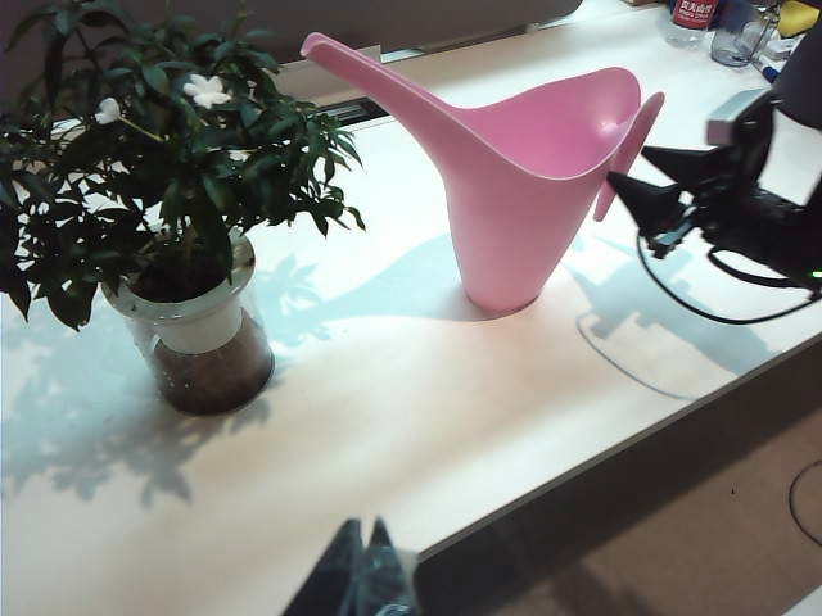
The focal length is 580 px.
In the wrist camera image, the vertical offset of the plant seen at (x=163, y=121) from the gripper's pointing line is 0.018 meters up.
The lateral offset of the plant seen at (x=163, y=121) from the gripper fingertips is 0.126 meters to the left.
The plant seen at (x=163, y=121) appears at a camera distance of 0.302 meters.
